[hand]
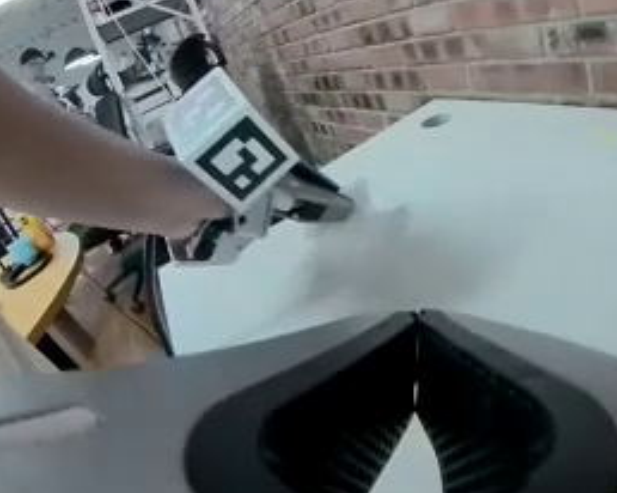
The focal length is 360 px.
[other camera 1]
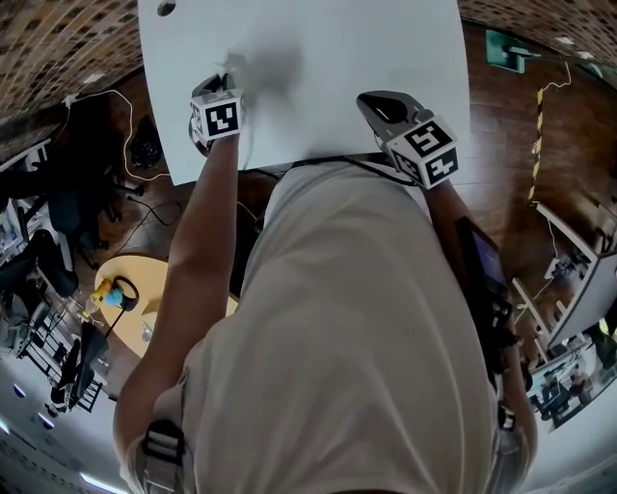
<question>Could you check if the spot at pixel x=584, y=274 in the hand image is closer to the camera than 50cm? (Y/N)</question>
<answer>Y.</answer>
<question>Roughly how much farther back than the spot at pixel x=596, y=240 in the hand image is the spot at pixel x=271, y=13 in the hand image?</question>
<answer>88.8cm.</answer>
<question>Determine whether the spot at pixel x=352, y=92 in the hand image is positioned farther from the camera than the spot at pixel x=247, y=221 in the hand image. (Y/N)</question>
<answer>Y.</answer>
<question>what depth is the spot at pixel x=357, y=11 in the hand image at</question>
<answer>The spot at pixel x=357, y=11 in the hand image sits about 71.4cm away.</answer>
